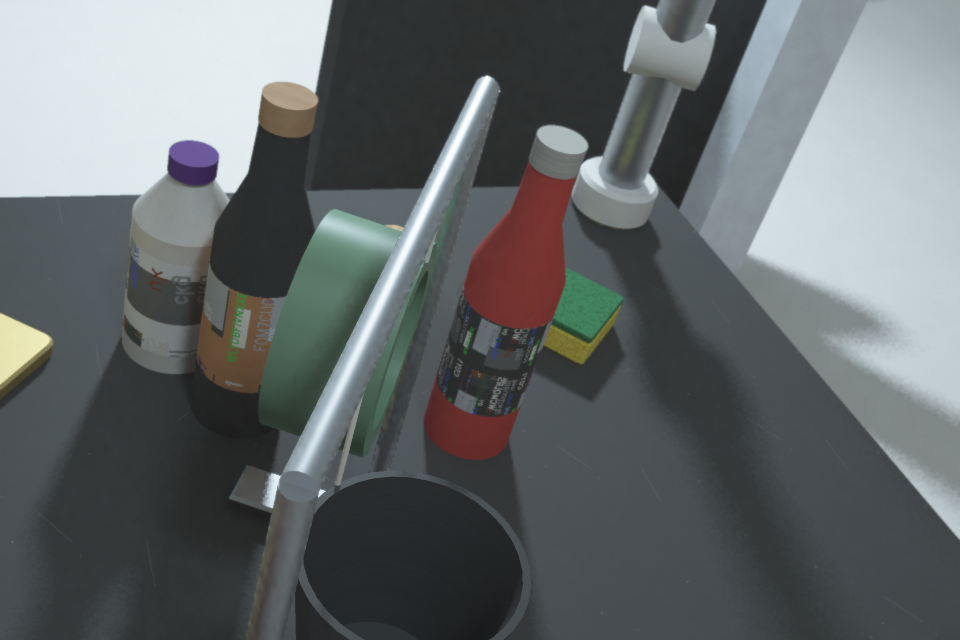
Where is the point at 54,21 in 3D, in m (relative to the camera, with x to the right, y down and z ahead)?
(-0.848, -0.595, 2.366)

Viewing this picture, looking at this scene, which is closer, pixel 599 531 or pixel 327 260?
pixel 327 260

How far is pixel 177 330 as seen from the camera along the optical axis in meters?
0.760

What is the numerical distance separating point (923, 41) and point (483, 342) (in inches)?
127.56

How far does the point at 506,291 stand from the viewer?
706mm

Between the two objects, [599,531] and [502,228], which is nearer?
[502,228]

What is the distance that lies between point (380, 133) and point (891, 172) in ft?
4.747

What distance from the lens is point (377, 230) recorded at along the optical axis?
0.518 m

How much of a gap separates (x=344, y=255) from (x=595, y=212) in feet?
1.916

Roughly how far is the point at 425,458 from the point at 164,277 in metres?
0.203

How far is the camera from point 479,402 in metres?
0.758

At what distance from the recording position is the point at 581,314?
0.901 meters

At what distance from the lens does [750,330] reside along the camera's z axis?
3.254ft

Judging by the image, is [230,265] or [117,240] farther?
[117,240]

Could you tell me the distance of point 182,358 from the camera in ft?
2.547

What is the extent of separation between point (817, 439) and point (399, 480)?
53.4 centimetres

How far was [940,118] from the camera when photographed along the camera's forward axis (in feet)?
10.248

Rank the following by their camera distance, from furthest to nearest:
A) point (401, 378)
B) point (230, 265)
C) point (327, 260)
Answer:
point (230, 265) > point (401, 378) > point (327, 260)

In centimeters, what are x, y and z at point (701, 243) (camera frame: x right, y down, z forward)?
(20.2, -7.0, 108.2)

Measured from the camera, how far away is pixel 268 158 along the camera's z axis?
644mm

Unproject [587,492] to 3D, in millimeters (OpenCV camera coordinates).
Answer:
(72, 115, 793)

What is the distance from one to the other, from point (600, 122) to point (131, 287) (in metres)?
1.401

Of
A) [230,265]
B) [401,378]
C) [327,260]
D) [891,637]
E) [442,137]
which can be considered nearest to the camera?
[327,260]
